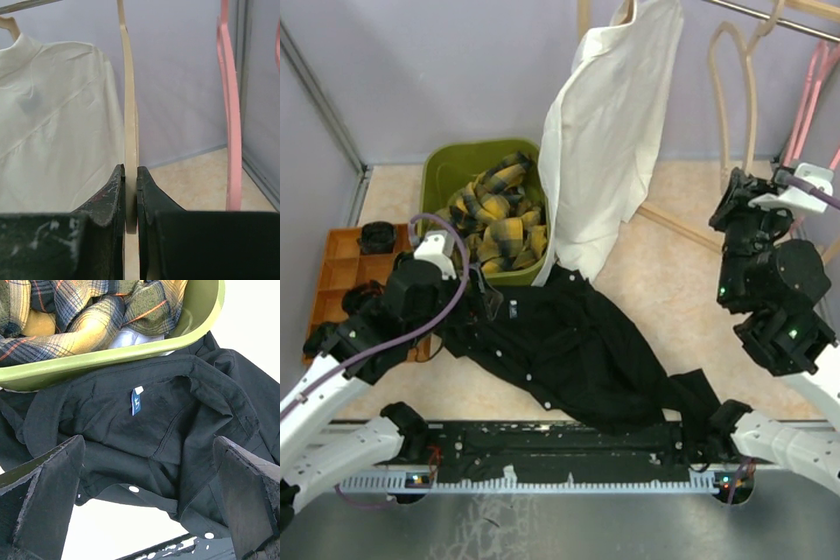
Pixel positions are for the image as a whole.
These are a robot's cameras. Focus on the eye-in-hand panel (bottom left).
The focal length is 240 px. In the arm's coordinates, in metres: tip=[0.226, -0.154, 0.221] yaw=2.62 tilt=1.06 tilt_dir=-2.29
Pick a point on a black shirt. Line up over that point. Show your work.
Black shirt: pixel (169, 418)
Spot straight below the gripper: (113, 446)
Gap right in the picture ≈ 0.085 m
Gap up in the picture ≈ 0.040 m
Picture right, in the arm's axes = (cos(yaw), sin(yaw)) = (cos(2.62), sin(2.62)) = (-0.867, 0.498)
Picture up, in the arm's axes = (-sin(yaw), cos(yaw)) = (-0.498, -0.867)
Move = gap right * picture right + gap up * picture up = 0.085 * (-0.867, 0.498) + 0.040 * (-0.498, -0.867) = (-0.094, 0.008) m
Target = tip + move = (0.226, -0.154) + (-0.094, 0.008) = (0.132, -0.146) m
Length of the move = sqrt((-0.094)^2 + 0.008^2) = 0.094 m
Lined up already (within 0.02 m)? 0.094 >= 0.02, so no
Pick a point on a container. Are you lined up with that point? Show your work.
Container: pixel (101, 357)
Spot straight below the gripper: (113, 446)
Gap right in the picture ≈ -0.026 m
Gap up in the picture ≈ 0.068 m
Picture right, in the arm's axes = (cos(yaw), sin(yaw)) = (cos(2.62), sin(2.62)) = (-0.867, 0.498)
Picture up, in the arm's axes = (-sin(yaw), cos(yaw)) = (-0.498, -0.867)
Move = gap right * picture right + gap up * picture up = -0.026 * (-0.867, 0.498) + 0.068 * (-0.498, -0.867) = (-0.011, -0.072) m
Target = tip + move = (0.226, -0.154) + (-0.011, -0.072) = (0.215, -0.226) m
Length of the move = sqrt((-0.011)^2 + (-0.072)^2) = 0.073 m
Lined up (within 0.02 m)? 0.073 >= 0.02, so no
